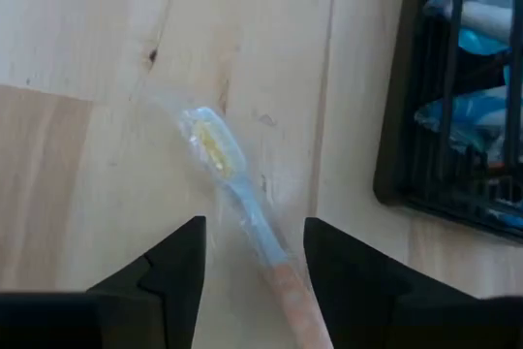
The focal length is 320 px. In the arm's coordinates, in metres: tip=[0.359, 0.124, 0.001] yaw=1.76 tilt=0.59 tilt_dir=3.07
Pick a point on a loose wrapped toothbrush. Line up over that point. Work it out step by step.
Loose wrapped toothbrush: at (240, 209)
Where the gripper would land: (246, 231)
Gap right in the picture ~ -0.002 m
Gap up in the picture ~ 0.009 m
Picture right, in the arm's axes = (cos(yaw), sin(yaw)) = (cos(1.76), sin(1.76)) = (-0.188, 0.982)
Picture up, in the arm's axes = (-sin(yaw), cos(yaw)) = (-0.982, -0.188)
Move = gap right * picture right + gap up * picture up = -0.002 * (-0.188, 0.982) + 0.009 * (-0.982, -0.188) = (-0.008, -0.004) m
Target = tip + move = (0.359, 0.124) + (-0.008, -0.004) = (0.351, 0.120) m
Distance to move = sqrt((-0.008)**2 + (-0.004)**2) = 0.009 m
Already lined up (within 0.02 m)? 0.009 < 0.02, so yes
